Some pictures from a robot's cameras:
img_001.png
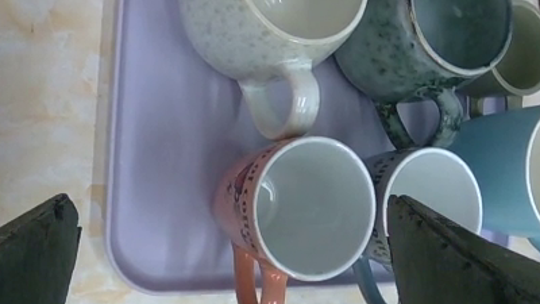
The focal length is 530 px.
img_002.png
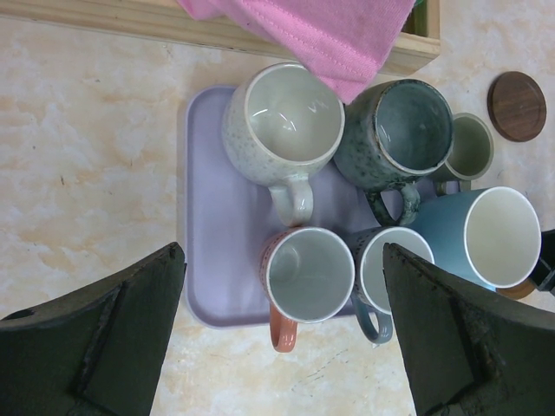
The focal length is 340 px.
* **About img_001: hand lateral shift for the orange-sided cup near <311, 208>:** Right: 1.8 inches
